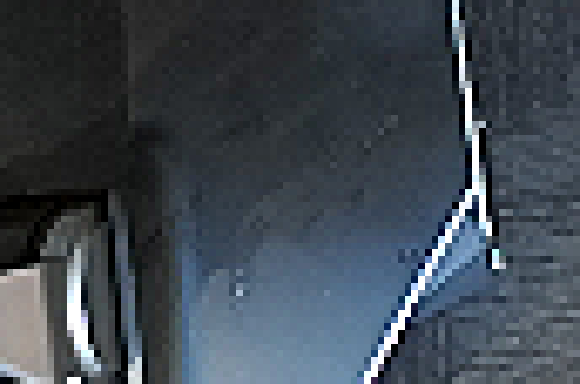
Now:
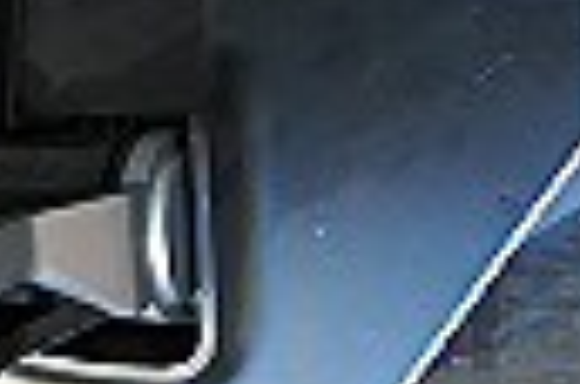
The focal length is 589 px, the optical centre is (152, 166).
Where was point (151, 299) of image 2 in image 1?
[75, 372]
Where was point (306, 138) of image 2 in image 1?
[222, 204]
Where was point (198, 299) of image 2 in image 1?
[126, 370]
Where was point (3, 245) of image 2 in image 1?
out of view
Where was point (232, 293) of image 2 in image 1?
[158, 361]
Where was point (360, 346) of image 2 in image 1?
out of view
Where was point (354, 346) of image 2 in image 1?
out of view
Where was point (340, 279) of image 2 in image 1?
[263, 340]
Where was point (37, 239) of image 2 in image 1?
out of view
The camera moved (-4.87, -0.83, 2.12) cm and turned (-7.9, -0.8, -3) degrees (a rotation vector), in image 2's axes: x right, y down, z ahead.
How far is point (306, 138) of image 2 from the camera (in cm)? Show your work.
Same point in image 1: (222, 204)
Lens distortion: small
Without the rotation = (222, 204) rotated by (7.9, 0.8, 3) degrees = (230, 127)
Parallax in x = 230 - 306 = -76 px
Pixels from centre = 230 - 152 = 78 px
Depth = (focal length * move right - pixels from centre * move ahead) / parallax = (589 * (-4.87) - 78 * 2.12) / (-76) = (-2868.43 - 165.36) / (-76) = -3033.79 / (-76) = 39.9 cm
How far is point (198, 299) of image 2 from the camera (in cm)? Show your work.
Same point in image 1: (126, 370)
Lens distortion: small
Without the rotation = (126, 370) rotated by (7.9, 0.8, 3) degrees = (127, 281)
Parallax in x = 127 - 198 = -71 px
Pixels from centre = 127 - 152 = -25 px
Depth = (focal length * move right - pixels from centre * move ahead) / parallax = (589 * (-4.87) - (-25) * 2.12) / (-71) = (-2868.43 - (-53)) / (-71) = -2815.43 / (-71) = 39.7 cm
